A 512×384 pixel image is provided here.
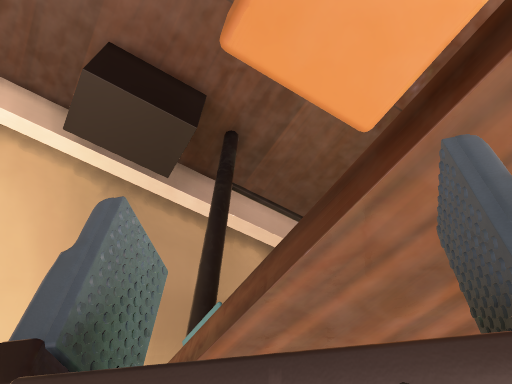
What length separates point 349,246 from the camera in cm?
36.0

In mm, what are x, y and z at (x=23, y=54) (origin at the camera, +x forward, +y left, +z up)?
(1054, 608, 360)

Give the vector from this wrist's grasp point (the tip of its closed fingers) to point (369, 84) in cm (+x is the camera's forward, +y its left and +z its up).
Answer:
(8.2, -5.1, 6.4)

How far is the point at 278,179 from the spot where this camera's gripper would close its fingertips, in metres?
1.150

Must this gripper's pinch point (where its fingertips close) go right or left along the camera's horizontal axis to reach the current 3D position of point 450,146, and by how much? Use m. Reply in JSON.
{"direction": "right", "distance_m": 0.042}

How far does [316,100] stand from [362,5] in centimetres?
5.2

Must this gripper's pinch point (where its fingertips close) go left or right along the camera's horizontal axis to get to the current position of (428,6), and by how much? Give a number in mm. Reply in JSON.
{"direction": "right", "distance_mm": 71}

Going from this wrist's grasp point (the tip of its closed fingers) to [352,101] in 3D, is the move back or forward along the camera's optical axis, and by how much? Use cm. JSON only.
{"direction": "forward", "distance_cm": 8.8}

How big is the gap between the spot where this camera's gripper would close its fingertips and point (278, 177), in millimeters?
1146

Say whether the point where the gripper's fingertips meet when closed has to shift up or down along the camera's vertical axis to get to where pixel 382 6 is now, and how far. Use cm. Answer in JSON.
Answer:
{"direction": "up", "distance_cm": 9.4}

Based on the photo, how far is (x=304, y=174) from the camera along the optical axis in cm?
126.2

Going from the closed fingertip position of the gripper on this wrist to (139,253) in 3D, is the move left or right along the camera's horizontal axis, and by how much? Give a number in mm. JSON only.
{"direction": "left", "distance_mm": 47}

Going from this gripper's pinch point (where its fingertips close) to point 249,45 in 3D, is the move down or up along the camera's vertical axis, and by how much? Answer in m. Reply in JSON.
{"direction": "up", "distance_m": 0.081}

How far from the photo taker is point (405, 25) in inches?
7.61

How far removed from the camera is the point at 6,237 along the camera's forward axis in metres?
0.906

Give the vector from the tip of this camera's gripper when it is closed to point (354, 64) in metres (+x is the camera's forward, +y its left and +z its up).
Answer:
(0.075, -0.041, 0.073)

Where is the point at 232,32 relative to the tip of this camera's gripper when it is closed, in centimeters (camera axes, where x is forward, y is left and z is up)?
(6.8, 2.1, 8.6)

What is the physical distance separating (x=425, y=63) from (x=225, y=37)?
4.02 inches

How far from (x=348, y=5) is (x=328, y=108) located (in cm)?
5.4

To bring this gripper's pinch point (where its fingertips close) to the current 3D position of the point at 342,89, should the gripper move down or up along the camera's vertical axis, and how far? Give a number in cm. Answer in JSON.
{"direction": "up", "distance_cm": 6.2}
